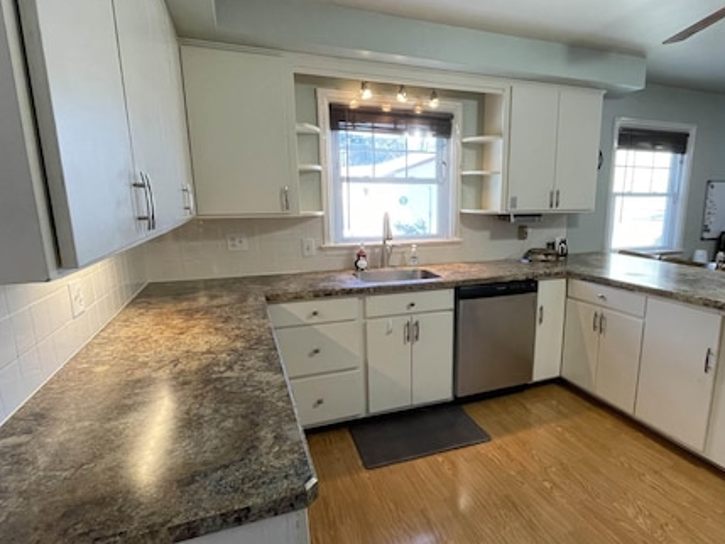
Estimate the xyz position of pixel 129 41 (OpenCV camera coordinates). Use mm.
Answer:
(-627, -640, 1361)

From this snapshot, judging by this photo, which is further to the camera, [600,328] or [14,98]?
[600,328]

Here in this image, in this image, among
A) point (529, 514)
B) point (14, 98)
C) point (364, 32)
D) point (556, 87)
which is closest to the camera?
point (14, 98)

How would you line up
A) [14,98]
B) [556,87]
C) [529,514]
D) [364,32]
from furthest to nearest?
1. [556,87]
2. [364,32]
3. [529,514]
4. [14,98]

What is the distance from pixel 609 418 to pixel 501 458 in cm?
93

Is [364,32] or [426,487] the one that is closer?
[426,487]

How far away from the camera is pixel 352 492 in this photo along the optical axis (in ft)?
7.01

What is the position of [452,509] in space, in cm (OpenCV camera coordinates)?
(44, 113, 195)

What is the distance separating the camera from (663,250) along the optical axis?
12.8 ft

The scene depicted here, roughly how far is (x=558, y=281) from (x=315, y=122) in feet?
6.57

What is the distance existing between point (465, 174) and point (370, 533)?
8.01 ft

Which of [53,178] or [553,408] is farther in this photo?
[553,408]

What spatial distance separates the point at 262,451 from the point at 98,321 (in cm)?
123

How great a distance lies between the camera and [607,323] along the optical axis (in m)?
2.61

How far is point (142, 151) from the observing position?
1.39m

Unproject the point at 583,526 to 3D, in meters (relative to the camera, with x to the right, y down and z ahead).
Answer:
(1.00, 1.15, 1.75)

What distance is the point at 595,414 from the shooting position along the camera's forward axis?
2661mm

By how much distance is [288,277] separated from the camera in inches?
114

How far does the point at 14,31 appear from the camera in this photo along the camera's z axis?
0.74 meters

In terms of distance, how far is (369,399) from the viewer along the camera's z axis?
271cm

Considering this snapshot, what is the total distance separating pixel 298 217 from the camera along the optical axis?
288cm

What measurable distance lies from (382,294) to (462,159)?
1.35m

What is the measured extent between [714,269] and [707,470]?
1539 mm
